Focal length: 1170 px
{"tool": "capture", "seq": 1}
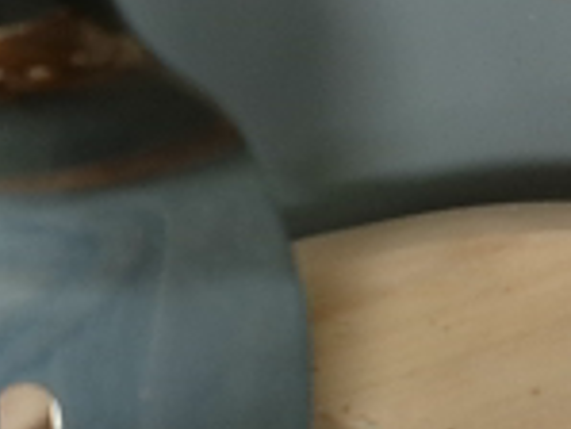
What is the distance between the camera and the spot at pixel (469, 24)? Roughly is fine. 134 mm
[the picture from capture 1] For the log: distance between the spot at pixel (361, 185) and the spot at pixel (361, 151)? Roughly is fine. 4 mm
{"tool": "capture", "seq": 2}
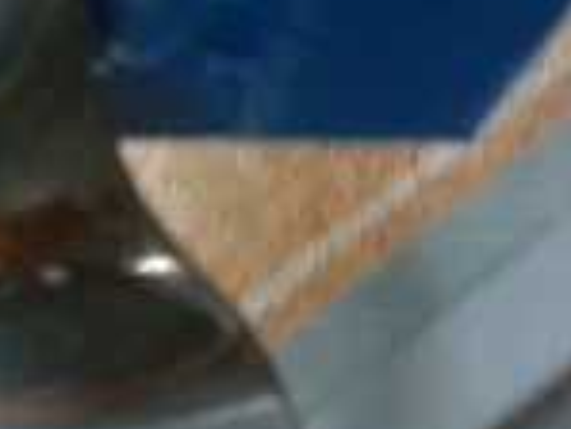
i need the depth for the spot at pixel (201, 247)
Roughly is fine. 206 mm
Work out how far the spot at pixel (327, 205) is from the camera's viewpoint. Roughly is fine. 207 mm
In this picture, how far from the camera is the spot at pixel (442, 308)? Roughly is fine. 141 mm
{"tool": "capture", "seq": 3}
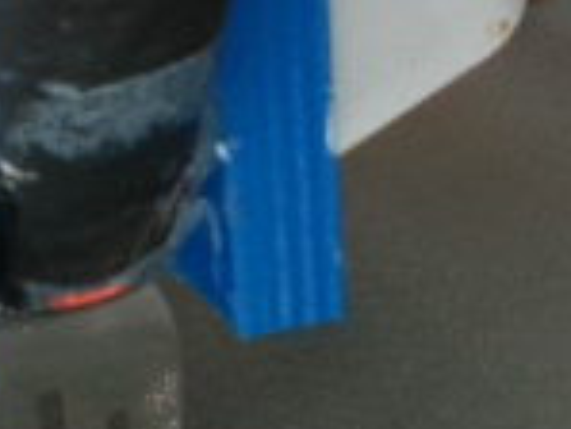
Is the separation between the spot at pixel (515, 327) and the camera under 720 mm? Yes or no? yes
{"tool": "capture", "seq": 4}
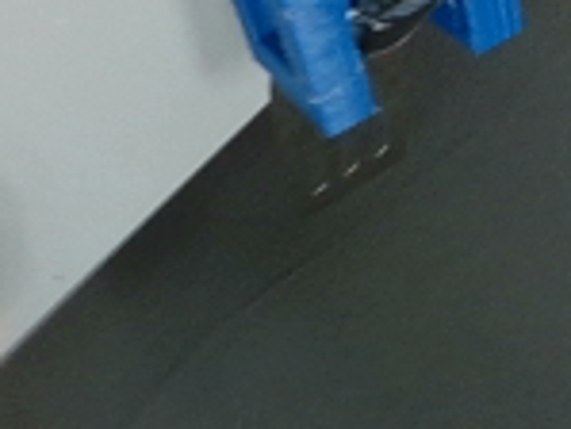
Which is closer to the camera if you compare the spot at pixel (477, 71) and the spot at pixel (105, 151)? the spot at pixel (105, 151)
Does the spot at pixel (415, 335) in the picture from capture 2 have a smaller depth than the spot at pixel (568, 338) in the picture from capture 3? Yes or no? yes
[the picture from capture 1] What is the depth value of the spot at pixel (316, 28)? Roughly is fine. 131 mm
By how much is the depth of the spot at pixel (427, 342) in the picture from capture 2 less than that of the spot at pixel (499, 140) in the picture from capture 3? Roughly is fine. 274 mm
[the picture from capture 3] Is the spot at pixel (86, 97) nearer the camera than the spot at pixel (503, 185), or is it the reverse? the spot at pixel (86, 97)
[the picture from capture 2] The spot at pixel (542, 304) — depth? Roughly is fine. 140 mm
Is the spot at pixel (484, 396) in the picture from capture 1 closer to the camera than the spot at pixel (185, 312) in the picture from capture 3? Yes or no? yes
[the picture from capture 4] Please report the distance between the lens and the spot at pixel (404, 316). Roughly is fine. 437 mm
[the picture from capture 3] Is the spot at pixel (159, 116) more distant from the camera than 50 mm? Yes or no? yes
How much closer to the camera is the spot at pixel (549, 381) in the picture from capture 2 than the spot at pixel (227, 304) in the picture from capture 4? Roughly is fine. 339 mm
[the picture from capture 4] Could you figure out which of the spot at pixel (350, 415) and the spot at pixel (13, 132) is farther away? the spot at pixel (350, 415)
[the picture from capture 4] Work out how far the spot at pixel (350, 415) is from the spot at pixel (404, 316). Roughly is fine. 42 mm
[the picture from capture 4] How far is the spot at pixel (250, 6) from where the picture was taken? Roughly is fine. 257 mm
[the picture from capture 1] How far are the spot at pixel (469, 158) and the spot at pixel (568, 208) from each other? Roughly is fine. 15 mm
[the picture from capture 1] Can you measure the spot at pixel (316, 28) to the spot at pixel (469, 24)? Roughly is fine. 18 mm
